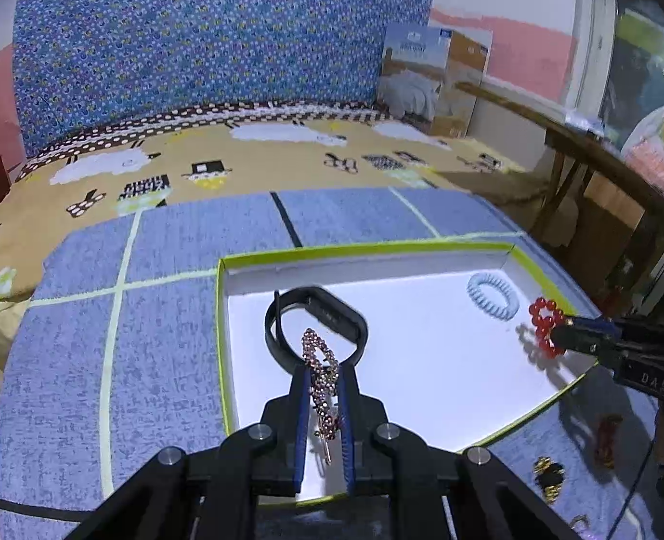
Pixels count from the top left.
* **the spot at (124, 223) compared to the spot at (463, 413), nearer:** The spot at (463, 413)
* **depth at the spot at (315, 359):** 129 millimetres
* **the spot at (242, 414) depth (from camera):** 136 millimetres
